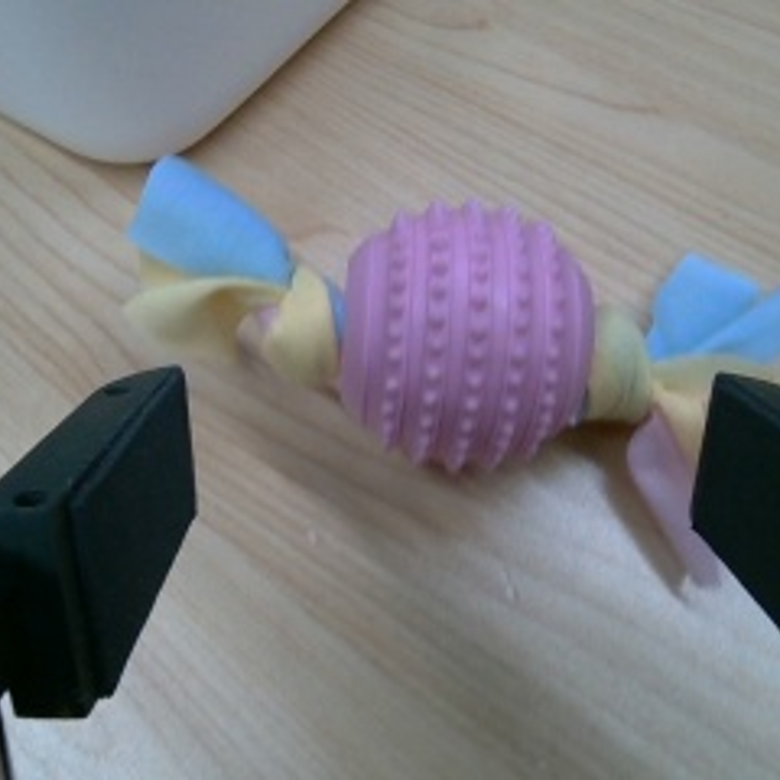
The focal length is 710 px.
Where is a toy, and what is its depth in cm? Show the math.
Pixel: (469, 352)
Opposite edges: (401, 450), (502, 210)
Apparent size = sqrt((502 - 401)^2 + (450 - 210)^2) = 260 px
True size ≈ 5.2 cm
Depth = focal length * true size / apparent size = 710 * 5.2 / 260 = 14.2 cm
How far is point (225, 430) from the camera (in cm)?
17.6
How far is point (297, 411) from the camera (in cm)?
17.8
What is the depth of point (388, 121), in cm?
21.9
